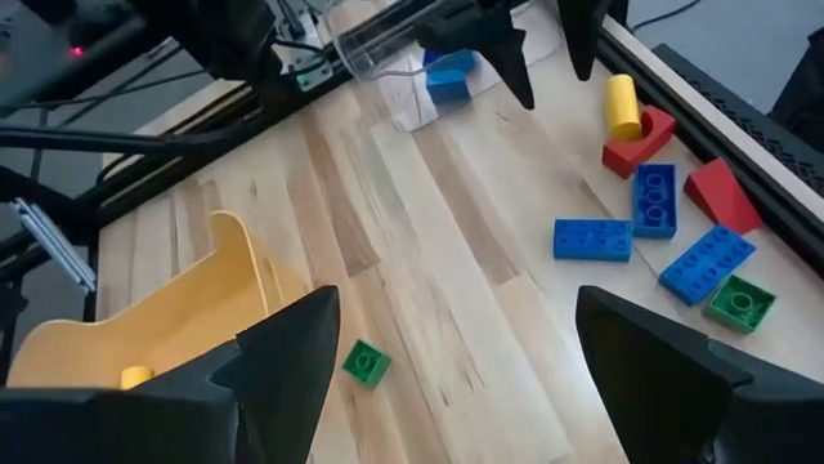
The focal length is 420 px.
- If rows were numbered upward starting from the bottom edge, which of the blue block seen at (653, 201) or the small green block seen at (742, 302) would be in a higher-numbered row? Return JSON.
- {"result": "the blue block"}
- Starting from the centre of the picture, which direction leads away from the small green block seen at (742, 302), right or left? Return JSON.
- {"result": "left"}
